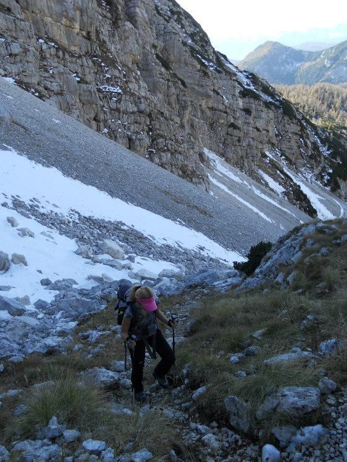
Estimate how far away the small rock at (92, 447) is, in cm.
339.8
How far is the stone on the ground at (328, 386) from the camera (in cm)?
364.8
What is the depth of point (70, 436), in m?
3.553
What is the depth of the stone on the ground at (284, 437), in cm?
334.8
